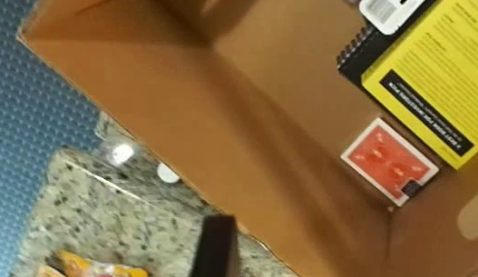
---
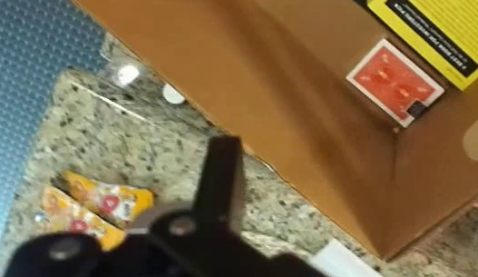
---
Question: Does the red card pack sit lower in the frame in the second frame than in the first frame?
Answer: no

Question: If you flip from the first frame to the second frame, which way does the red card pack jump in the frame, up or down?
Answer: up

